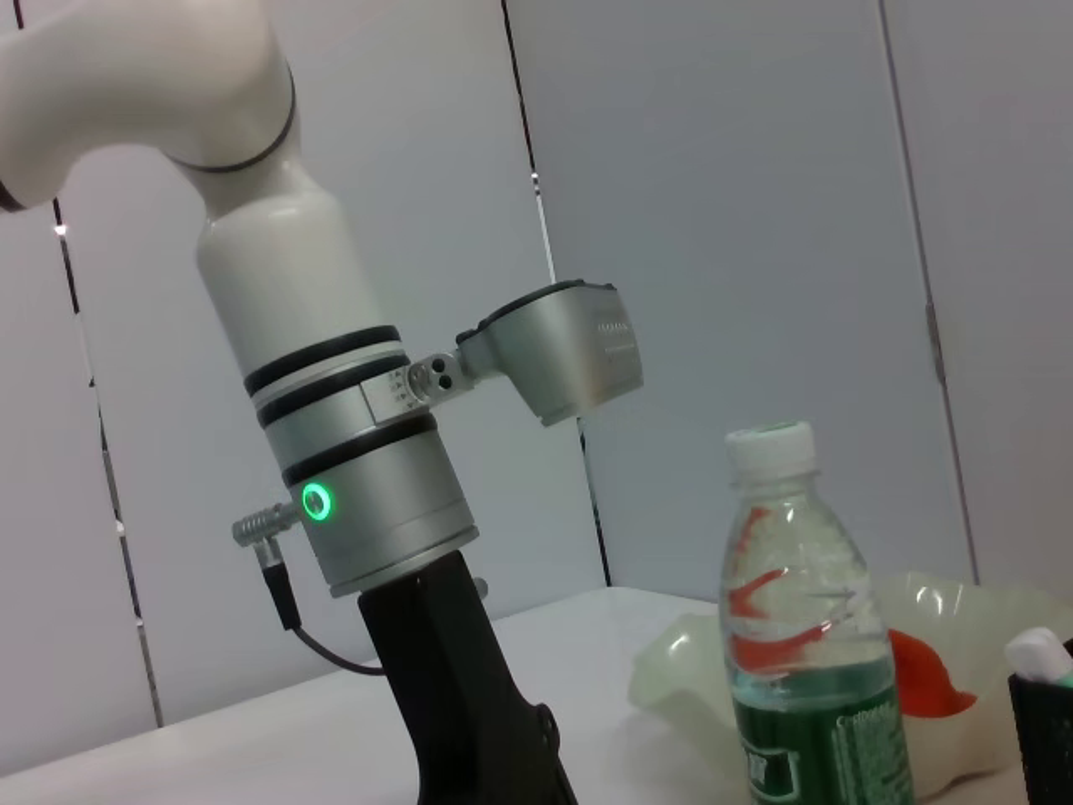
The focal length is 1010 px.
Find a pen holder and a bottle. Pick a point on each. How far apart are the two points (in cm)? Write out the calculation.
Pen holder: pixel (1041, 705), depth ~ 26.8 cm
Bottle: pixel (810, 661), depth ~ 35.2 cm
Gap in the image plane ~ 4.0 cm
Depth gap = 35.2 - 26.8 = 8.4 cm
Total distance = sqrt(gap in the image plane**2 + depth gap**2) = sqrt(4.0**2 + 8.4**2) = 9.3 cm
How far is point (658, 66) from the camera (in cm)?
77.1
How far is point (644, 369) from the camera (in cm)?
84.8
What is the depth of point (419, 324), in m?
0.89
